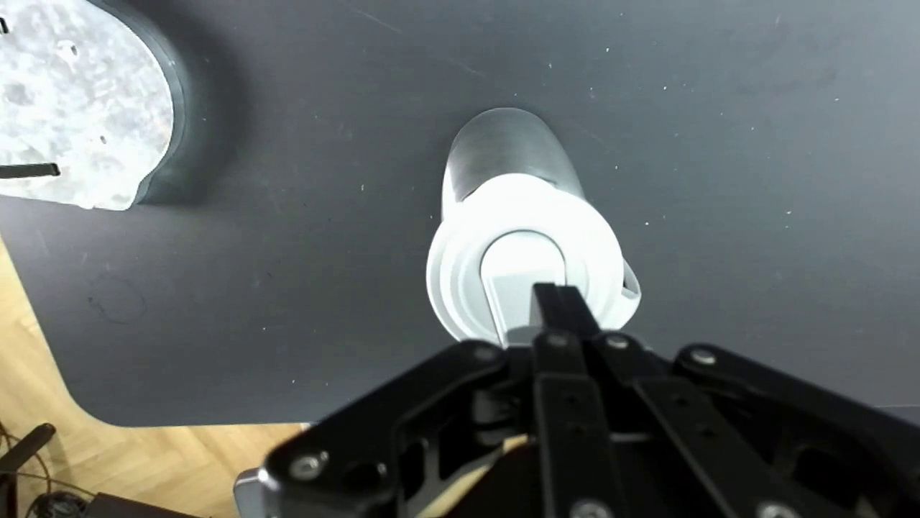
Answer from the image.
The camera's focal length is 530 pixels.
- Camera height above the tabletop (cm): 46
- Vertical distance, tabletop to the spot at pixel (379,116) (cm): 0
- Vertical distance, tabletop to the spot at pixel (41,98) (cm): 2
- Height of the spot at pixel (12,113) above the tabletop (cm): 2
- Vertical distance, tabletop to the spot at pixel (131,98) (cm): 2
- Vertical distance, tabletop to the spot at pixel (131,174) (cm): 2
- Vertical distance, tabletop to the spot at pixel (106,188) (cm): 2
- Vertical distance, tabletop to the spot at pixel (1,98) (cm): 2
